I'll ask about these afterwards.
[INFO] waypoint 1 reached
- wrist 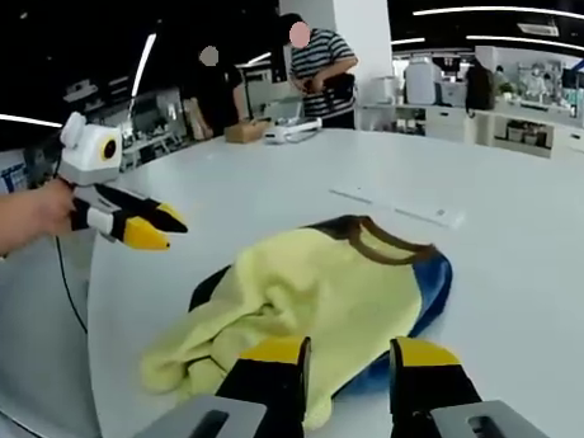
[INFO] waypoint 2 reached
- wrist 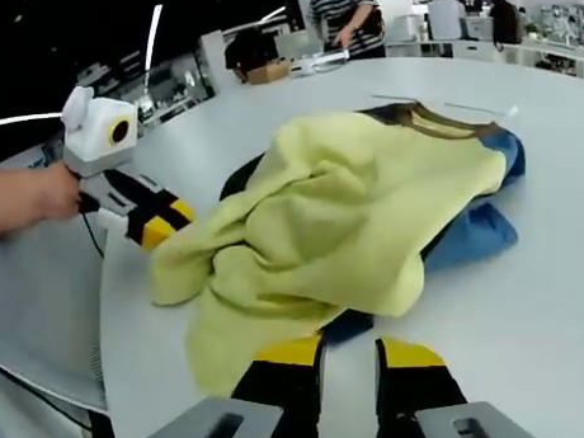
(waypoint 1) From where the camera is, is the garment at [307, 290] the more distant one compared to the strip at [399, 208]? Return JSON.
{"result": false}

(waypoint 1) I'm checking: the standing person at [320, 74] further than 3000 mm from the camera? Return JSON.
{"result": false}

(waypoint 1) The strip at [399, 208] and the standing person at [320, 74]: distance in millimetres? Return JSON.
{"result_mm": 1311}

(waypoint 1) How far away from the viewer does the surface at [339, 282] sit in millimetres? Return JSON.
{"result_mm": 321}

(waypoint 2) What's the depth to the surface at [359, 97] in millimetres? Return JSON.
{"result_mm": 517}

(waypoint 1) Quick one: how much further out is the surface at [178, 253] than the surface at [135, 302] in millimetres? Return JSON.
{"result_mm": 113}

